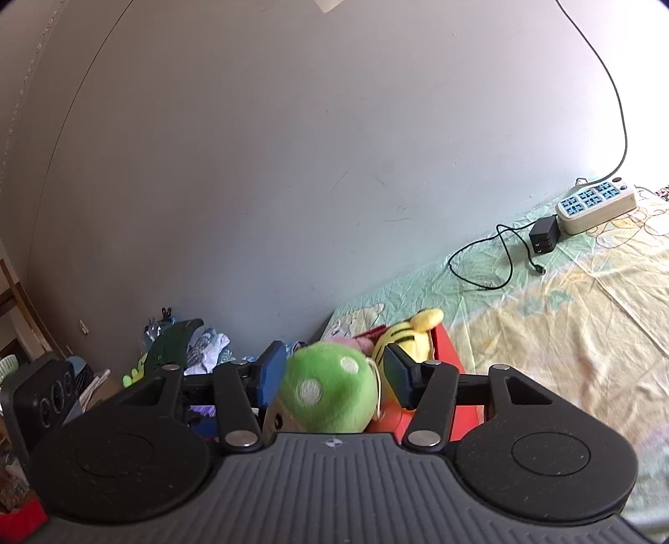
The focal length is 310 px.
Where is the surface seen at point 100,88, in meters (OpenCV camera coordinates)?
(-0.813, -0.636, 0.704)

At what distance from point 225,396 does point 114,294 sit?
1.37 metres

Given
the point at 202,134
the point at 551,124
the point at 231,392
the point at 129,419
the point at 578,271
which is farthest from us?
the point at 202,134

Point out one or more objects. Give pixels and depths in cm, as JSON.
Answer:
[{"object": "yellow striped plush", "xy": [412, 334], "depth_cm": 24.6}]

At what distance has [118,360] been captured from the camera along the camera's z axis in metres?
1.34

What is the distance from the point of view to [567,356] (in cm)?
26.8

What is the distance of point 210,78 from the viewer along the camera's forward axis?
63.5 cm

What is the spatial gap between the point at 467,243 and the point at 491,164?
0.19 m

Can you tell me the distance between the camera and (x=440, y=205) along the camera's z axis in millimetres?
654

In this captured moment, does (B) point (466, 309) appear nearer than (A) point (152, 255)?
Yes

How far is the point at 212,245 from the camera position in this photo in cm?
85.1

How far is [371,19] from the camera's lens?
0.50 m

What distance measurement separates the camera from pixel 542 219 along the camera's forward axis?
47.2 cm

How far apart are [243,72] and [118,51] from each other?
0.54m

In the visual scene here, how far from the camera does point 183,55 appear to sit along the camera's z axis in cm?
61.5

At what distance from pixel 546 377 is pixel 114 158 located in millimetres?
1216

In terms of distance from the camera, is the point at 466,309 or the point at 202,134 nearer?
the point at 466,309

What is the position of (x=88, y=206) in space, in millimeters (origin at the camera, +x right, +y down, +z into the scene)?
(-973, -261, 930)
